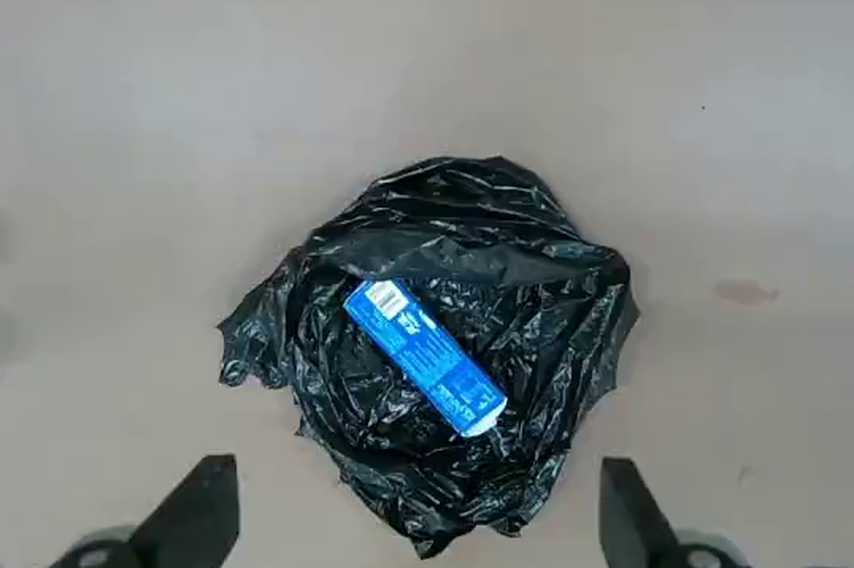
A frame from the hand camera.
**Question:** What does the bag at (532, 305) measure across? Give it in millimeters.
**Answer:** 332 millimeters

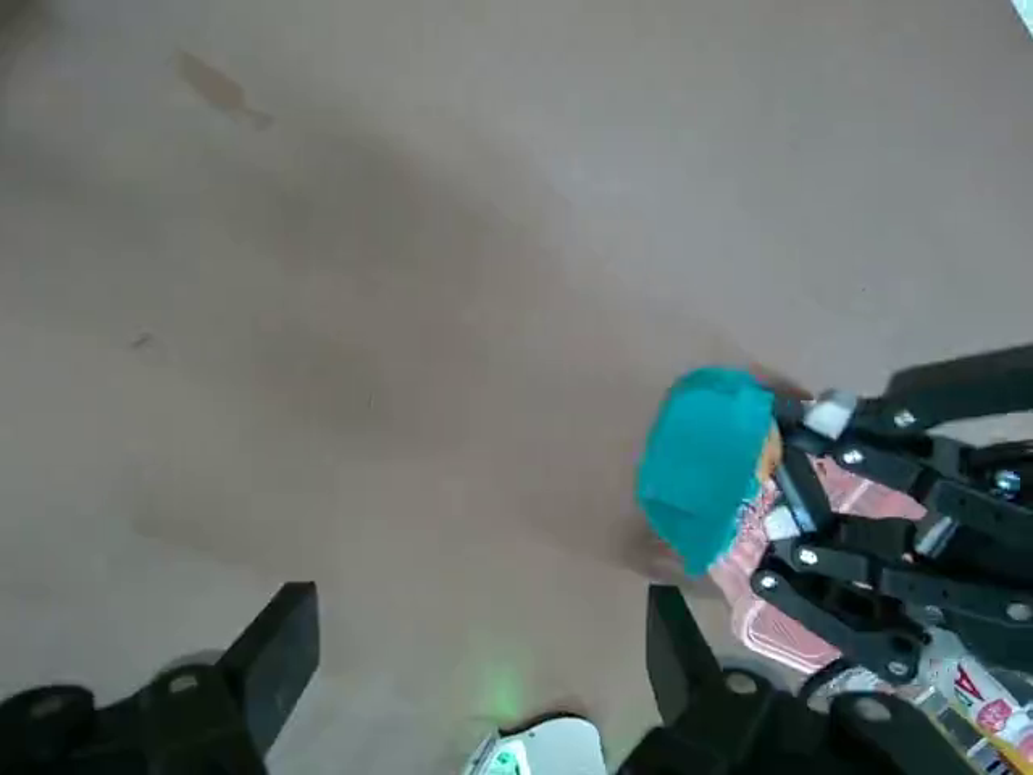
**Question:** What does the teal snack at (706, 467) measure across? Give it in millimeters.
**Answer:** 47 millimeters

